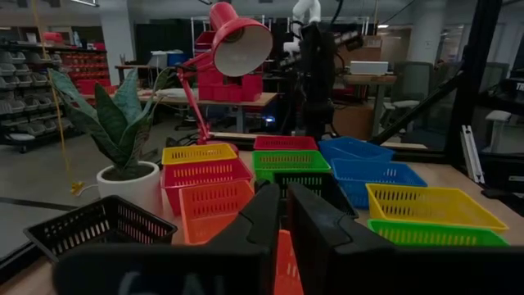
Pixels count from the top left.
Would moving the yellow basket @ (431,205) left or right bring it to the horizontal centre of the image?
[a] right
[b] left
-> b
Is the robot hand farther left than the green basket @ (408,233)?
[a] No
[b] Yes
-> b
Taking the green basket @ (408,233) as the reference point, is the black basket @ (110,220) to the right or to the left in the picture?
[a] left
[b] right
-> a
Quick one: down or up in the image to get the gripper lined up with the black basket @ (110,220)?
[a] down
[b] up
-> a
